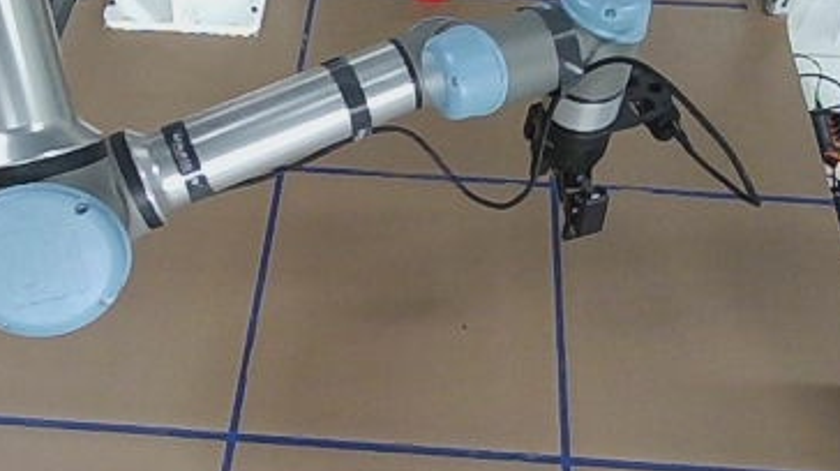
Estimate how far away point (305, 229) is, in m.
1.19
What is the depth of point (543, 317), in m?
1.12
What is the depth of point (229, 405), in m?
1.05
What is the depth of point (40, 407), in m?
1.04
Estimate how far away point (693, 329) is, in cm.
110.8
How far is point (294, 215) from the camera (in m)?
1.21
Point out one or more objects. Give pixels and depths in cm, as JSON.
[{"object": "black power strip orange", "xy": [834, 128], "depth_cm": 138.5}]
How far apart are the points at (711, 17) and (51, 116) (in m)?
1.17
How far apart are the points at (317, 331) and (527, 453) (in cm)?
30.4
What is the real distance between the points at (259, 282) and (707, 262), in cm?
61.0
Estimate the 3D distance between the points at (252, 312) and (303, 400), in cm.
14.3
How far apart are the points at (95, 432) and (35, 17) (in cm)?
60.3
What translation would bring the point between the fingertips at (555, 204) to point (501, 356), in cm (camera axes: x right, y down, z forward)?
-4.7, 19.5, 10.7
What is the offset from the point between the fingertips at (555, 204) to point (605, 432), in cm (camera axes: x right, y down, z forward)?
7.1, 27.6, 5.0
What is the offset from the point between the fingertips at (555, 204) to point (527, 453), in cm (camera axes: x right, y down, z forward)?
-2.7, 29.6, 3.2
